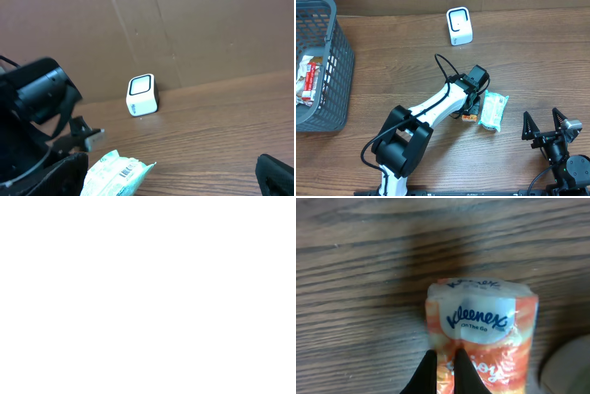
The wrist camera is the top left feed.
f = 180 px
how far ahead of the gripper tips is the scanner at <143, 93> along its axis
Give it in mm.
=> 414mm
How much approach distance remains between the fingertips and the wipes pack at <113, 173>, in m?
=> 0.080m
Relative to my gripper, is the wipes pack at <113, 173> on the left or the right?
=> left
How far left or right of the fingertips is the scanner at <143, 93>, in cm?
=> left 9.2cm
